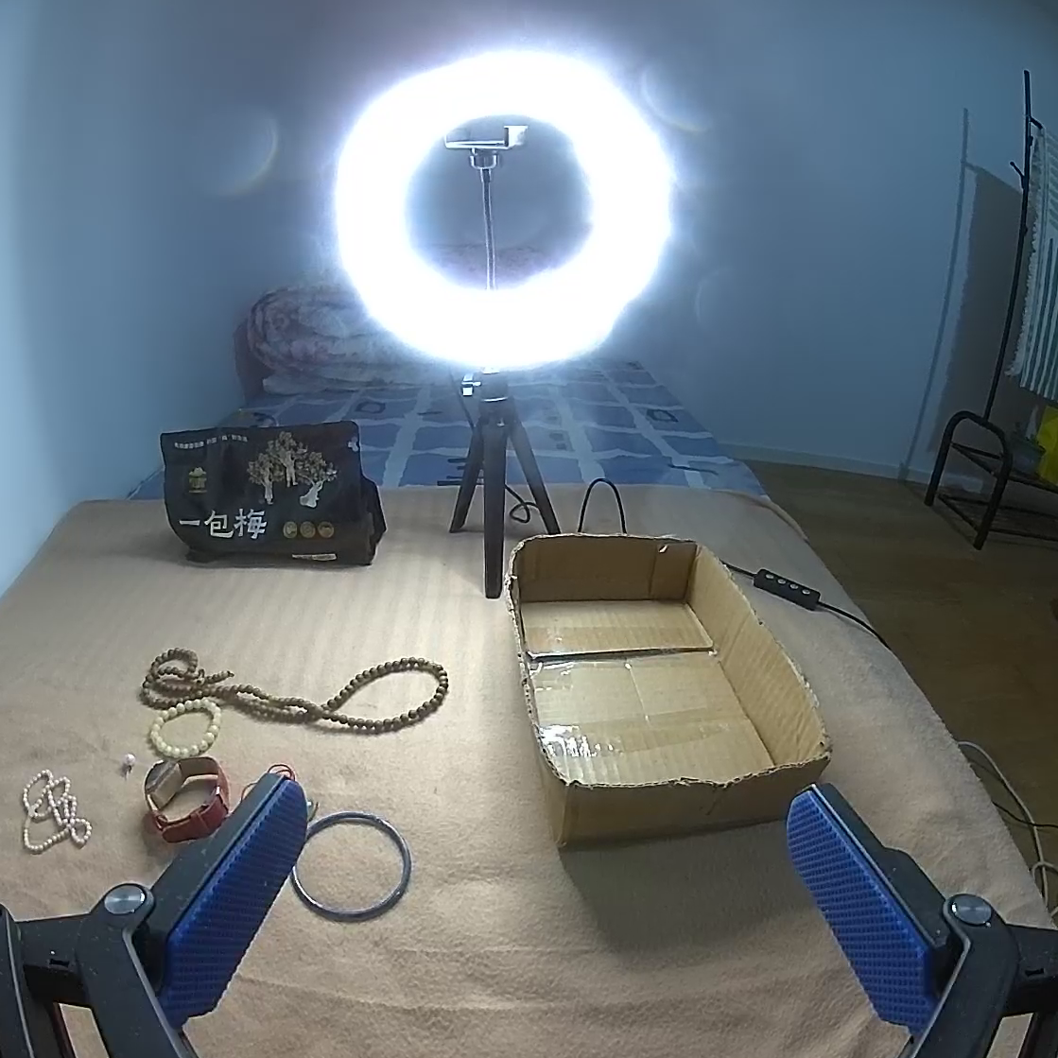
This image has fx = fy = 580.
Q1. Moving the black snack bag at <287, 493> away from the photo's centre by pulling: which side is the puller on, left or right?
A1. left

Q2. If the image were cropped to keep only x >= width / 2, would the seemingly red-strapped watch be cut out?
A2. yes

